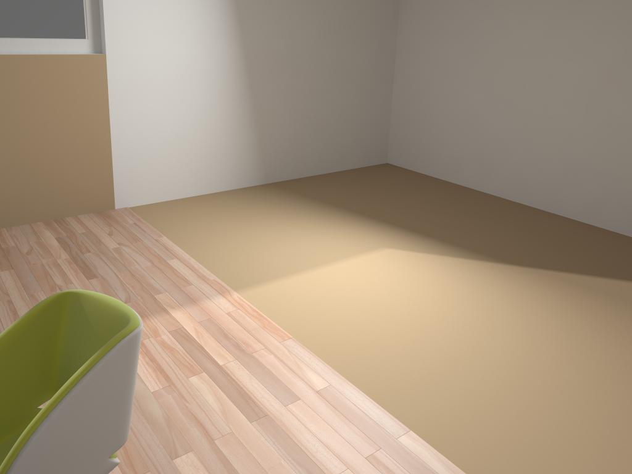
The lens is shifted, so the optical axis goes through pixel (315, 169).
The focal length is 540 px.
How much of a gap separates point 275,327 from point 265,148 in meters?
2.77

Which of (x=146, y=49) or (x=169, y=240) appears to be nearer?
(x=169, y=240)

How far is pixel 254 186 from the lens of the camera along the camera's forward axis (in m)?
5.50

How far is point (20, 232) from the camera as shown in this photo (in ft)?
13.4

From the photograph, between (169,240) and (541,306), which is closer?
(541,306)

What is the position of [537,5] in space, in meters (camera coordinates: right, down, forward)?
(2.00, -1.48, 4.88)

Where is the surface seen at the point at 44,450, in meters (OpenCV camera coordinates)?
(-0.62, 0.64, 1.25)

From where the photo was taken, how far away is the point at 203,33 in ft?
15.7

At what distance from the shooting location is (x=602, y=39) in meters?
4.48

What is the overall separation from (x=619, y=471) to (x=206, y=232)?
3029 millimetres

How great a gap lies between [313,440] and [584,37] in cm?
400

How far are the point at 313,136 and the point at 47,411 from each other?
472cm

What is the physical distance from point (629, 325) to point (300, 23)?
12.5ft

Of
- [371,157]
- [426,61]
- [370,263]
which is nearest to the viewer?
[370,263]

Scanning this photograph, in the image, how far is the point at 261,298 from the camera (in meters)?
3.26

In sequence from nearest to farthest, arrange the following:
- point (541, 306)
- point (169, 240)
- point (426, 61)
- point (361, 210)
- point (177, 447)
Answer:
point (177, 447) < point (541, 306) < point (169, 240) < point (361, 210) < point (426, 61)

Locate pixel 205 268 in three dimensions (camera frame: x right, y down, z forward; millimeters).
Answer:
(-733, 658, 3612)

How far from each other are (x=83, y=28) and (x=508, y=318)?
3732 mm

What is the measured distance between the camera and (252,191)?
17.5 ft

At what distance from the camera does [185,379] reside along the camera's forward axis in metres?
2.49

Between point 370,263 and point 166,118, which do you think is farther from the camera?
point 166,118

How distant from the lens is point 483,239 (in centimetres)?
432

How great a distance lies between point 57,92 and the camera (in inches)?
164
